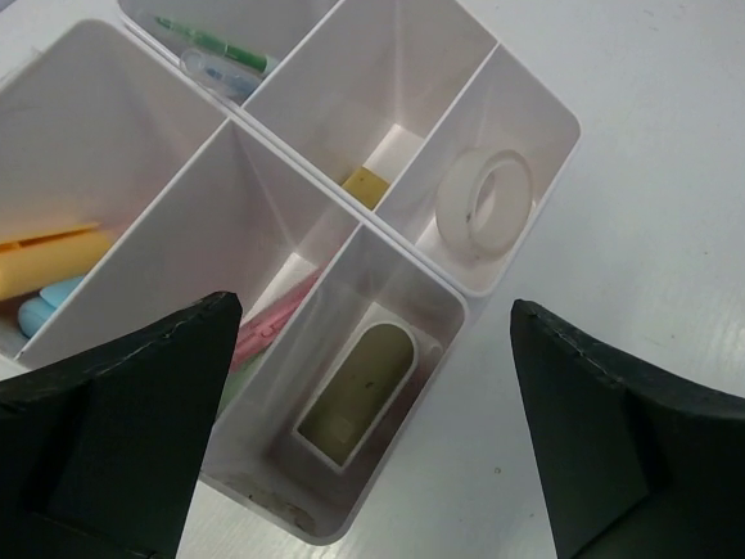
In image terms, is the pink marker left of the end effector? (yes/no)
yes

